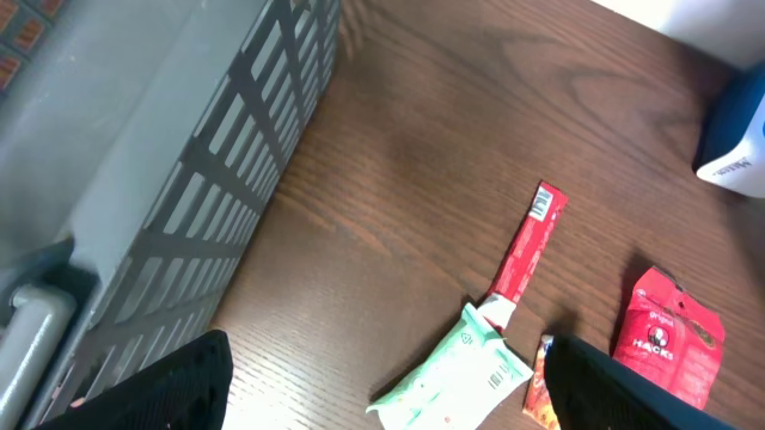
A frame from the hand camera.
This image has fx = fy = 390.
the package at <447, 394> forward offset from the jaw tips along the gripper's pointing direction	16 centimeters
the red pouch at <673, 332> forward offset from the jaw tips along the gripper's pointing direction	19 centimeters
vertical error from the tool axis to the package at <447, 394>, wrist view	down: 21 centimeters
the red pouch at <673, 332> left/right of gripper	right
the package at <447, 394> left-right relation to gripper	right
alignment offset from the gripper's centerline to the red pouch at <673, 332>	right: 25 centimeters, down: 17 centimeters
